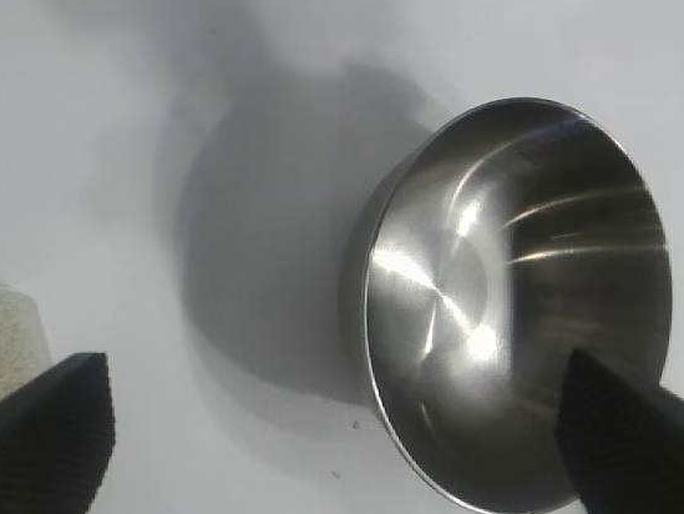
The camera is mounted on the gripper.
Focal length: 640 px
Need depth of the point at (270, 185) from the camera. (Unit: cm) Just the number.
36.9
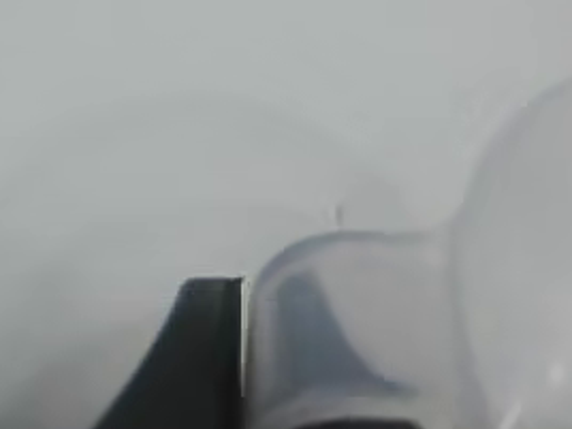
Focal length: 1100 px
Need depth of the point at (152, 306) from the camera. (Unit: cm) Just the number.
18.4
